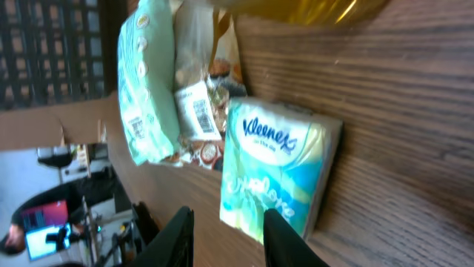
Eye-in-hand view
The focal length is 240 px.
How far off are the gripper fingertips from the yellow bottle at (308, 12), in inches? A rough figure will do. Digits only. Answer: 4
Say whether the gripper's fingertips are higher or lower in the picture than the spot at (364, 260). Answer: higher
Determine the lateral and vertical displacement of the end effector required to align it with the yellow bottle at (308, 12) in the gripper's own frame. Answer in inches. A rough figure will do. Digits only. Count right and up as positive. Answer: [1, 3]
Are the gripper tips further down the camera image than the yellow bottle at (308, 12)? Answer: yes
